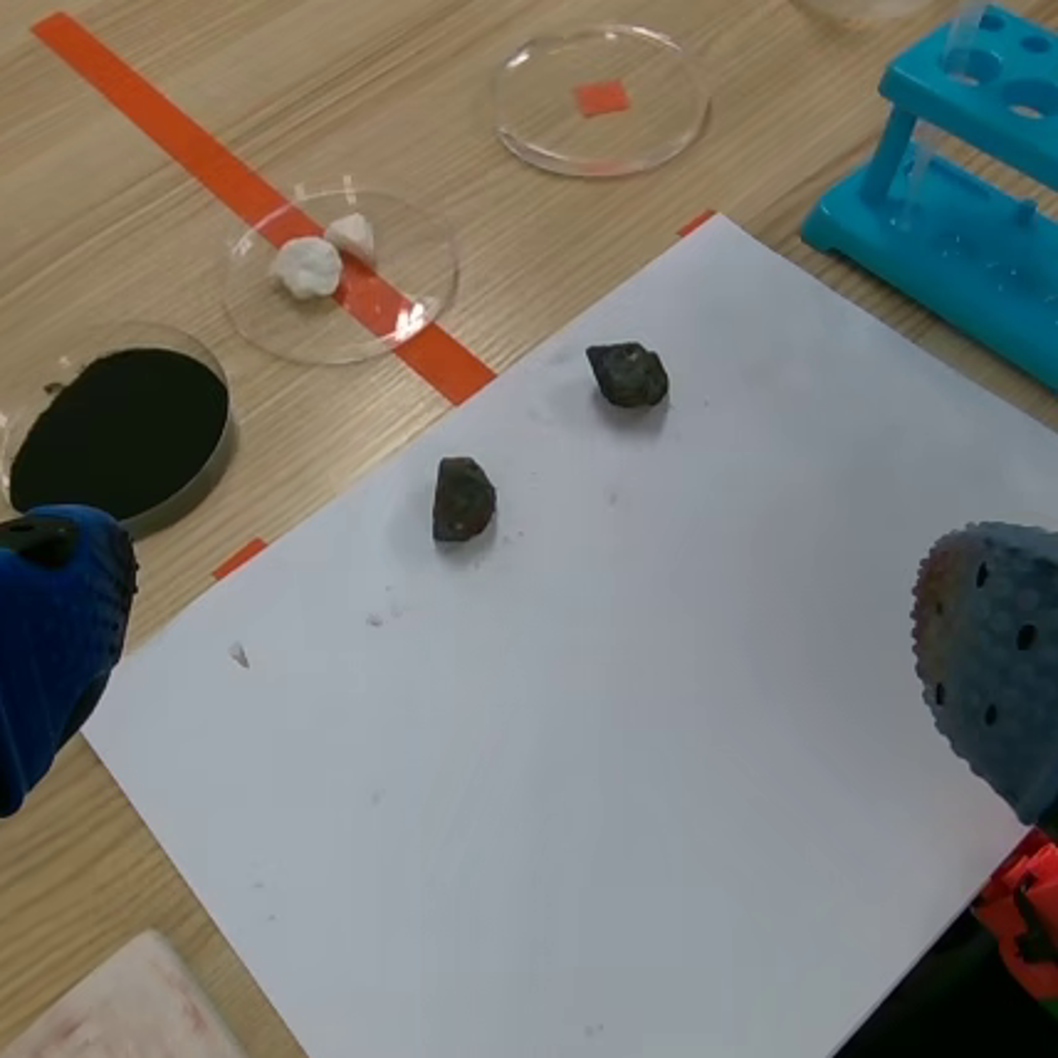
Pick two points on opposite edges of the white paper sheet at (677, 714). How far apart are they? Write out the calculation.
Physical span ≈ 29.4 cm
Endpoints: (280, 1009), (1053, 437)
Span in pixels = √((1053 - 280)² + (1009 - 437)²) = 962 px
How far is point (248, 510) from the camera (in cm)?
32.7
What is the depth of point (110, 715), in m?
0.29
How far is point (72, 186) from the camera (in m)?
0.41
